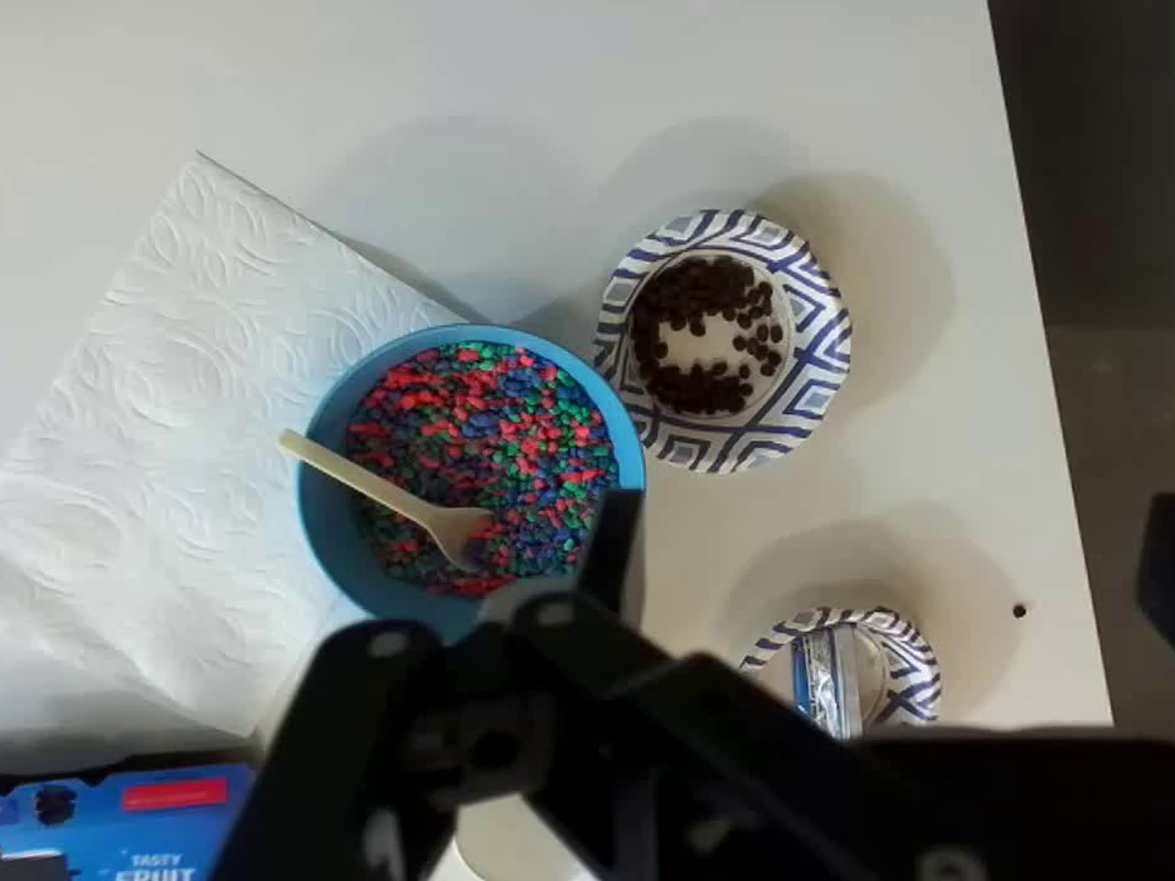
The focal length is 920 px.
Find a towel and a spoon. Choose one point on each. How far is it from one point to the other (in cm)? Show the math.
Towel: pixel (156, 453), depth ≈ 49.9 cm
Spoon: pixel (372, 485), depth ≈ 47.0 cm
Offset across the image ≈ 12.8 cm
Depth offset = 49.9 - 47.0 = 2.9 cm
Total distance = √(offset across the image² + depth offset²) = √(12.8² + 2.9²) = 13.1 cm
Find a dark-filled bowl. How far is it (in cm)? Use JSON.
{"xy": [814, 384], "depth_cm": 54.6}
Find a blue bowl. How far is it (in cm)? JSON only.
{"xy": [344, 551], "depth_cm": 48.4}
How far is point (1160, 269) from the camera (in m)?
1.068
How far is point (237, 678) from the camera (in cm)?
53.4
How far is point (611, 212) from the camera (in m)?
0.523
